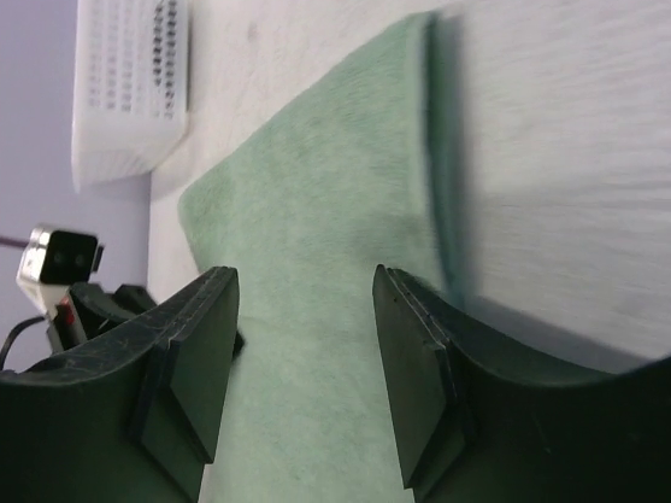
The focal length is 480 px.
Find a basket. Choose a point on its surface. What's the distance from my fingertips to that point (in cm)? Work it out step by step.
Where the fingertips would meet: pixel (297, 271), depth ~ 14.9 cm
Basket: pixel (129, 57), depth ~ 44.3 cm
Forward = object depth - fingertip depth = 44.3 - 14.9 = 29.4 cm
Right of the fingertips ~ -16.4 cm
Down from the fingertips ~ -16.4 cm
Straight-line distance = sqrt(forward**2 + right**2 + down**2) = sqrt(29.4**2 + (-16.4)**2 + (-16.4)**2) = 37.4 cm
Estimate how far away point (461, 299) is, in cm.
13.2
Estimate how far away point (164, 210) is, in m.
0.611
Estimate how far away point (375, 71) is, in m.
0.165
